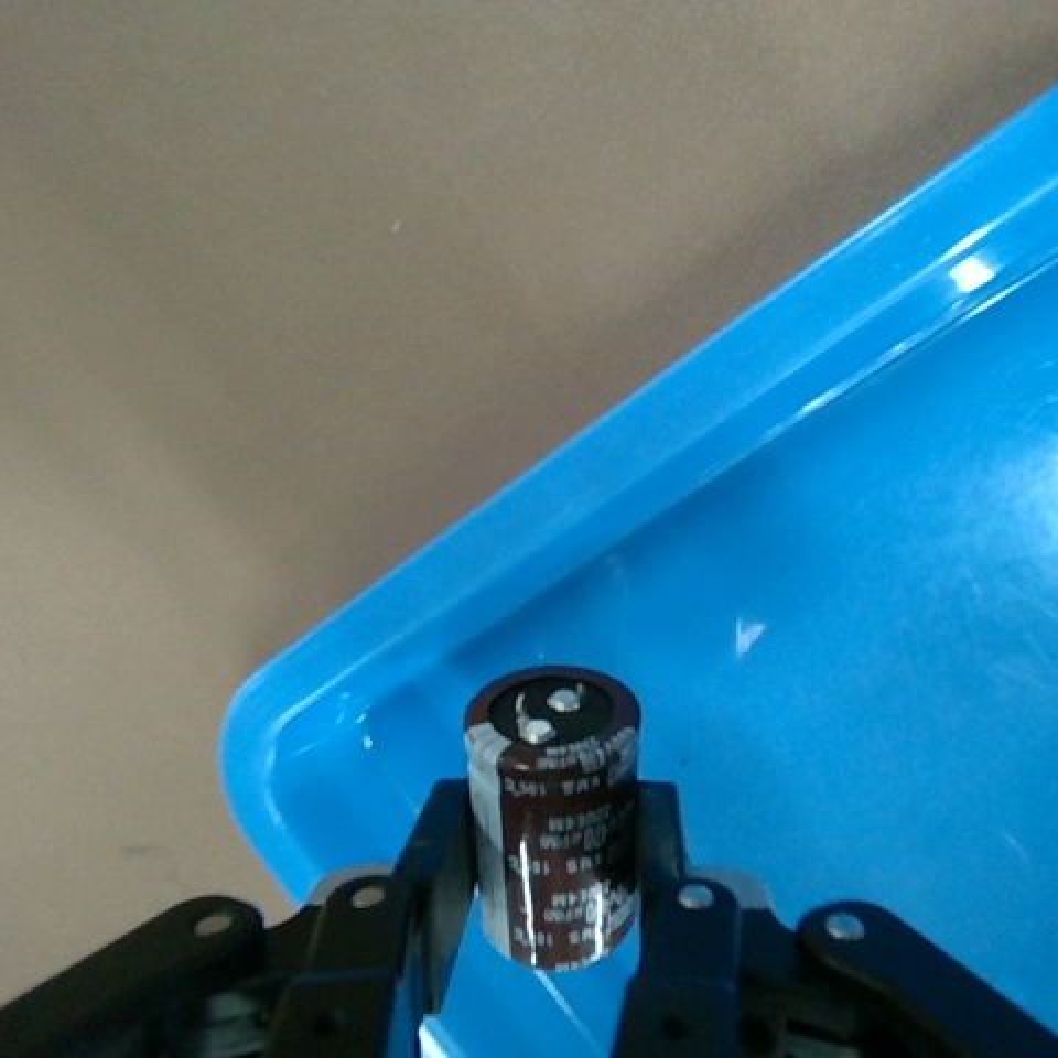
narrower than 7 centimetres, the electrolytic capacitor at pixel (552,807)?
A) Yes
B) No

A

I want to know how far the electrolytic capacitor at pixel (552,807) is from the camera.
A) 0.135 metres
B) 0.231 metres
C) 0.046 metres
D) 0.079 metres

A

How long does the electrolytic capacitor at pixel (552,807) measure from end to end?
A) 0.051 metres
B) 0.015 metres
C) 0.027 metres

A

